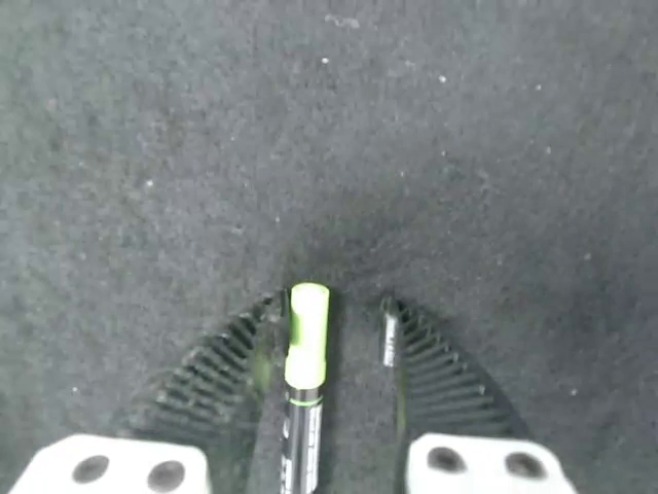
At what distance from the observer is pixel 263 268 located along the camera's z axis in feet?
0.382

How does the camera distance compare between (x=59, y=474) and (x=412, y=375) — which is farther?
(x=412, y=375)

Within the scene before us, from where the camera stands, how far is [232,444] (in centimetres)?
8.6

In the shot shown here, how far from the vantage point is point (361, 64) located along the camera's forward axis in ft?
0.324

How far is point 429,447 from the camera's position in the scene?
3.04 inches

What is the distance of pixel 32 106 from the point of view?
10.4cm

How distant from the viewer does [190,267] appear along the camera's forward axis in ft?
0.384

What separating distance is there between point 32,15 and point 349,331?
0.101 metres

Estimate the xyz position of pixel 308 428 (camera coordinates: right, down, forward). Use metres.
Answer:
(-0.004, 0.049, 0.122)

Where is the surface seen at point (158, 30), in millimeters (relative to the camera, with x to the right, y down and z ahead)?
(-34, -44, 97)

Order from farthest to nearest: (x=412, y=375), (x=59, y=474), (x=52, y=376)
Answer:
1. (x=52, y=376)
2. (x=412, y=375)
3. (x=59, y=474)

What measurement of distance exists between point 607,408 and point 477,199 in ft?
0.234

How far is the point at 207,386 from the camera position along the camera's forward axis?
0.092 metres

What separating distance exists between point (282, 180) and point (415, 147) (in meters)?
0.031

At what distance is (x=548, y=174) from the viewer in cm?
10.5

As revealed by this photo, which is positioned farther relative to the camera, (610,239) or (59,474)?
(610,239)

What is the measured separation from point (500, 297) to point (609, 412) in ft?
0.158
